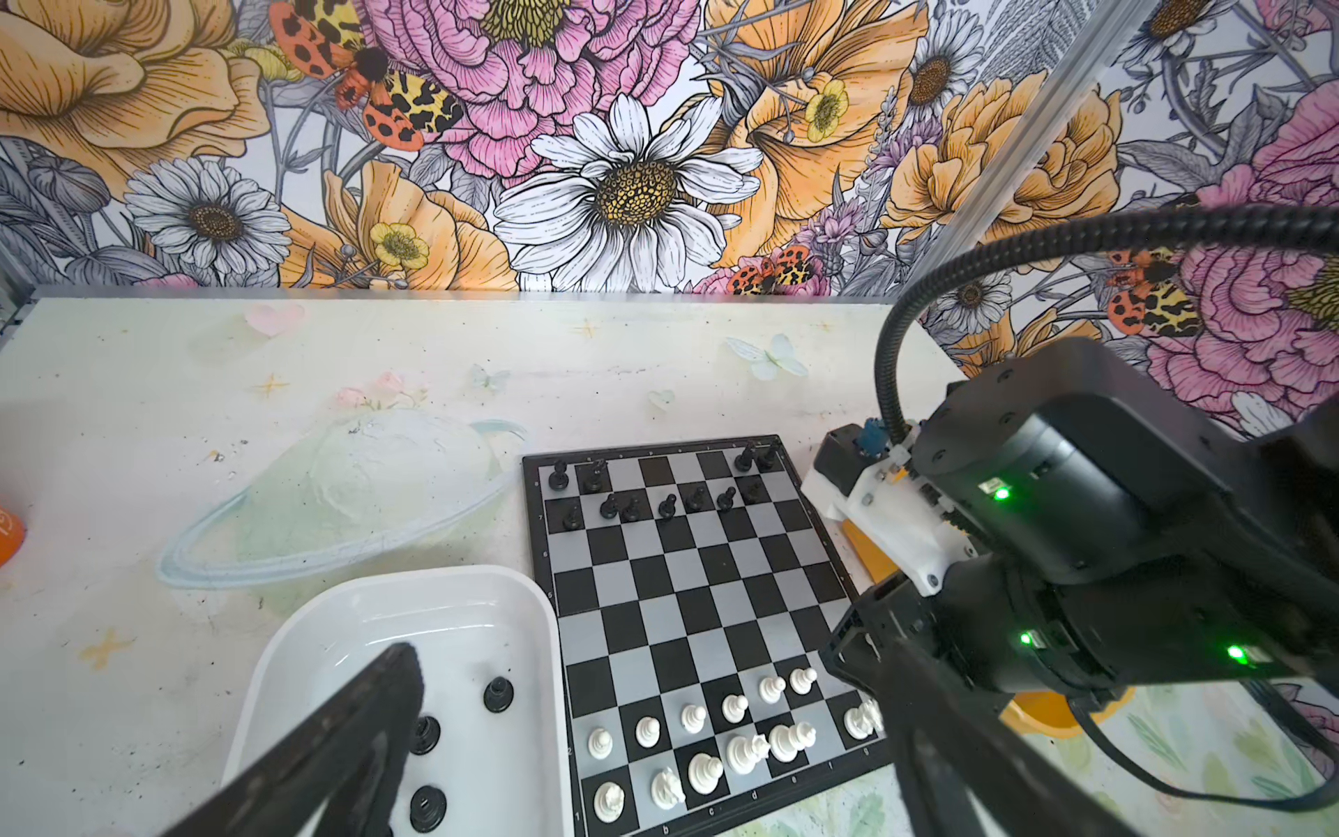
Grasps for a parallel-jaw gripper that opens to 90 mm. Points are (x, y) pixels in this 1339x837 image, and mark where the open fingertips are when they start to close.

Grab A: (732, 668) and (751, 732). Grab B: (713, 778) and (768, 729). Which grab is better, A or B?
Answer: B

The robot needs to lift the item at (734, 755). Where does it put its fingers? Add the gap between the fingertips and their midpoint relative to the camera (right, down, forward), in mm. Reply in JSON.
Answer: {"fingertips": [[730, 719], [754, 791]], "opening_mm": 39, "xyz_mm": [60, 223, 320]}

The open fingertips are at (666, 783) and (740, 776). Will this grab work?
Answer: No

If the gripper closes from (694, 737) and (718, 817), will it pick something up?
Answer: Yes

